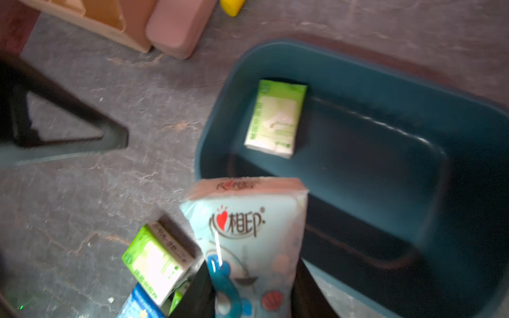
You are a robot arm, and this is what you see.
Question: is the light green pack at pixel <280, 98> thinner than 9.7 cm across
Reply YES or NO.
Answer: YES

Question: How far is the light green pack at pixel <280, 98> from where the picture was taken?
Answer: The depth of the light green pack at pixel <280, 98> is 7.6 in.

